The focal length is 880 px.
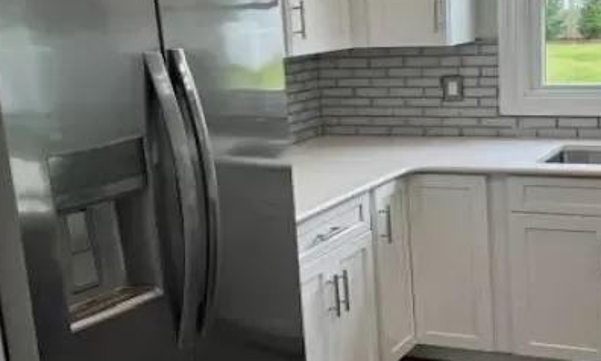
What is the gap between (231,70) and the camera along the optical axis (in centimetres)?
231

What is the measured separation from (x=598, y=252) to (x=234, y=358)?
60.0 inches

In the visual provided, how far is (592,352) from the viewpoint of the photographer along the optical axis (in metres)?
3.30

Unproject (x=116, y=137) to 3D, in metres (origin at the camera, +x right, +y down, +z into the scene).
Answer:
(-0.41, -0.10, 1.98)

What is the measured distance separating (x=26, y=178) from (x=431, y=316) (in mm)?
2133

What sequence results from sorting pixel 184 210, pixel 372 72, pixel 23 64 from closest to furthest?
pixel 23 64
pixel 184 210
pixel 372 72

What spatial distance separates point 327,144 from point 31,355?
2351 millimetres

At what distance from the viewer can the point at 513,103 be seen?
3.89 m

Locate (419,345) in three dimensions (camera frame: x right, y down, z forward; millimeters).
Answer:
(499, 688, 3672)

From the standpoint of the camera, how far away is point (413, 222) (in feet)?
11.4

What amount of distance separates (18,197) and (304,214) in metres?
1.10

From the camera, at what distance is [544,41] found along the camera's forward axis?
150 inches

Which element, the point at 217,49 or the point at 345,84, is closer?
the point at 217,49

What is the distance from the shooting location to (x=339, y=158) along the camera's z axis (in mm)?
3657

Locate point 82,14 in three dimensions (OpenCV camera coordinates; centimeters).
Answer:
(-46, -36, 190)

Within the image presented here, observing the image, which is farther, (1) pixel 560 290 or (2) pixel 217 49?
(1) pixel 560 290

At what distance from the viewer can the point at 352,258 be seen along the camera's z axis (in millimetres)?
3095

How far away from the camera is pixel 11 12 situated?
1.74m

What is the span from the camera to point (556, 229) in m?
3.25

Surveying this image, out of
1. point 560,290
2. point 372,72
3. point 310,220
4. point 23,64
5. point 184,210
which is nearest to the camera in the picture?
point 23,64

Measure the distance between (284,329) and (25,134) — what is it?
1.09 m

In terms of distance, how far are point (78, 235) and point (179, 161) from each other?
0.29m

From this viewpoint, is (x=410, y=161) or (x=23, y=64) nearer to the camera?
(x=23, y=64)
